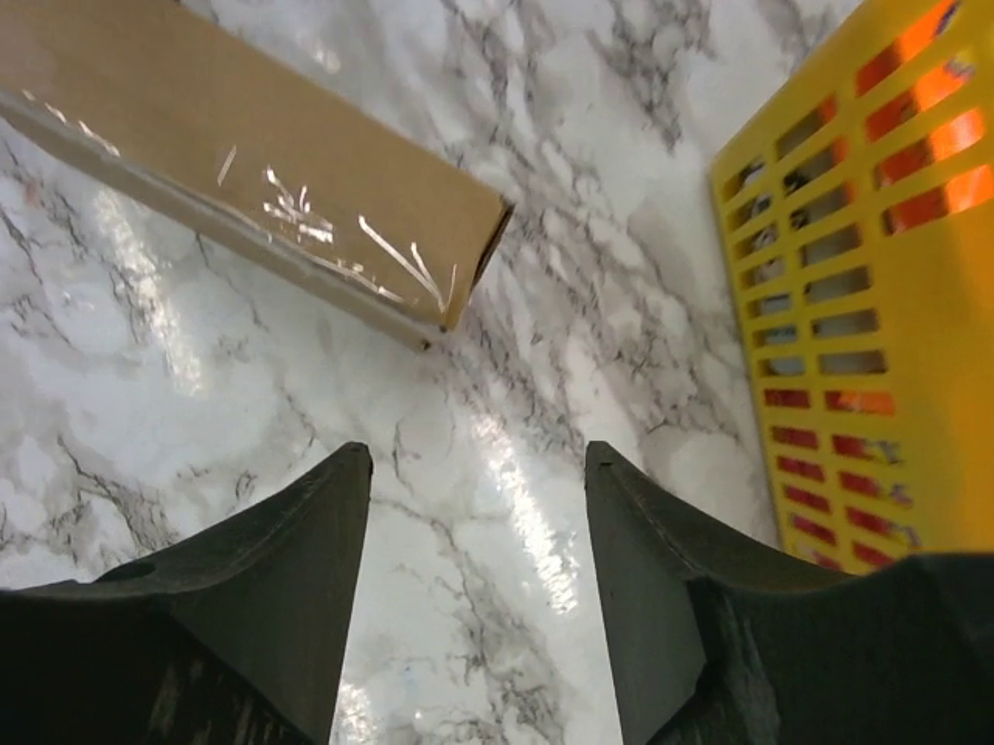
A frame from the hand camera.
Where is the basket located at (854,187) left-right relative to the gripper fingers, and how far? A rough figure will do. Right by 12 cm.
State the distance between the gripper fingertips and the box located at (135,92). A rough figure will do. 15 cm.
